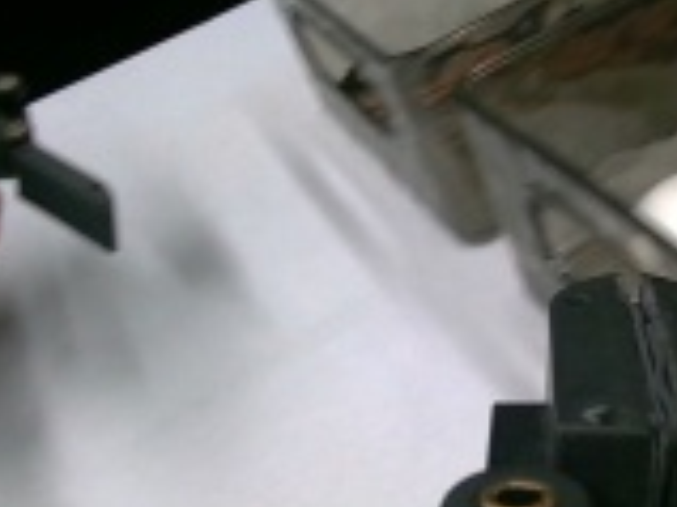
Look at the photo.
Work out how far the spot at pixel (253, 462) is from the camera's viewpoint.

The spot at pixel (253, 462) sits about 0.288 meters away.

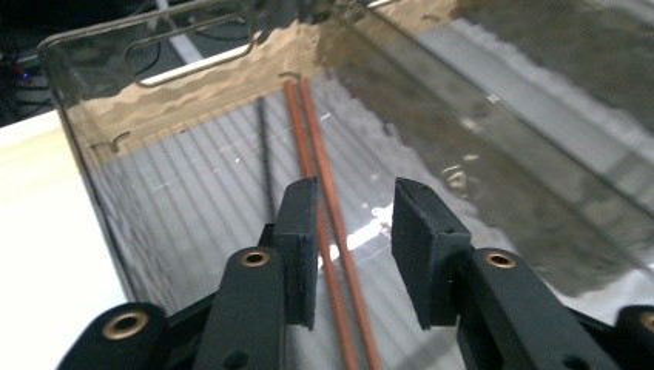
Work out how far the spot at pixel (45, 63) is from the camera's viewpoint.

The spot at pixel (45, 63) sits about 0.166 meters away.

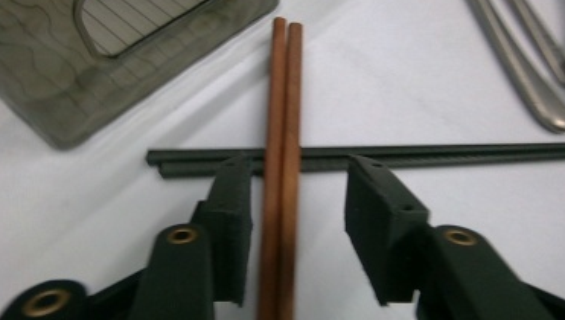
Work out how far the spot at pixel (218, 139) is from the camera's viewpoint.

The spot at pixel (218, 139) sits about 0.157 meters away.

